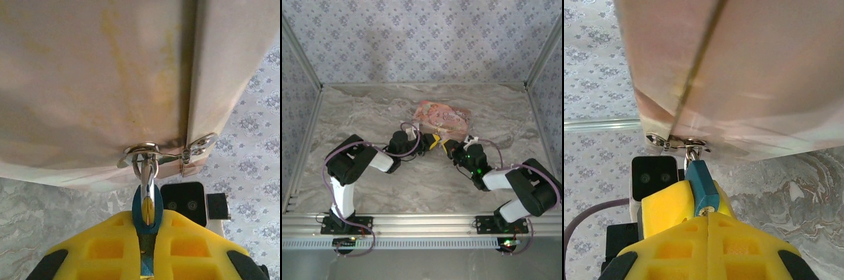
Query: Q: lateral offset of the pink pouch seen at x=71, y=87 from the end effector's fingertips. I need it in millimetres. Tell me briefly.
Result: 20 mm left or so.
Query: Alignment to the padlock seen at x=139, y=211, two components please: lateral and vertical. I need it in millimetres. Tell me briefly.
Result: The move is 3 mm left and 14 mm up.
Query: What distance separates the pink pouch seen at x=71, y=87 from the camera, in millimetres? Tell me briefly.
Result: About 59 mm from the camera.
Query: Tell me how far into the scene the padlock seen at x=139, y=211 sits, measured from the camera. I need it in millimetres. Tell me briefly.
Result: The camera is 82 mm from the padlock seen at x=139, y=211.
